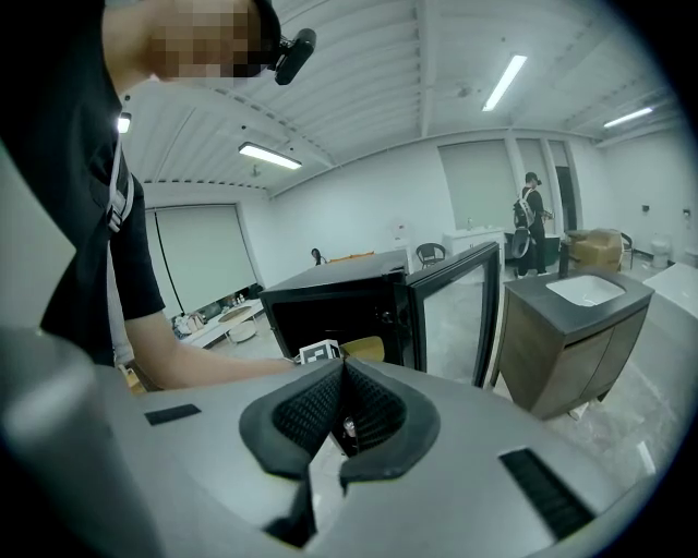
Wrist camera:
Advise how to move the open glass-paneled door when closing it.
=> Swing it gently by its frame.
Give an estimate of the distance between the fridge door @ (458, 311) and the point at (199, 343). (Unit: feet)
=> 11.5 ft
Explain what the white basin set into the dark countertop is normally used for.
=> It is normally used for washing hands or other things with water.
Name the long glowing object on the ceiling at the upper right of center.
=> It is a tube-style ceiling light.
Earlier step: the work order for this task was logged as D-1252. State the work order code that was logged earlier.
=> D-1252
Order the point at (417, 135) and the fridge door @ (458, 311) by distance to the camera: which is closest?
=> the fridge door @ (458, 311)
